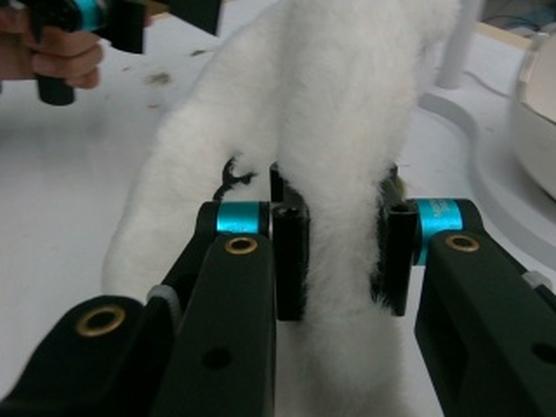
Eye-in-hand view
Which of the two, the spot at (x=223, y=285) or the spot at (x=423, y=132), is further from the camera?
spot at (x=423, y=132)
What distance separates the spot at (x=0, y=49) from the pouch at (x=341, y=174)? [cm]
29.7
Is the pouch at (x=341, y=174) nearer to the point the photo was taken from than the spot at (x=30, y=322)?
Yep
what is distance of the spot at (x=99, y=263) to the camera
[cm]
23.1
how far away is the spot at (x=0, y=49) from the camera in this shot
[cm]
27.8
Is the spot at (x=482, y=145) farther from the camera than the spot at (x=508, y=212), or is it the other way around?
spot at (x=482, y=145)
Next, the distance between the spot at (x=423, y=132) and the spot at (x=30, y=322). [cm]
28.7
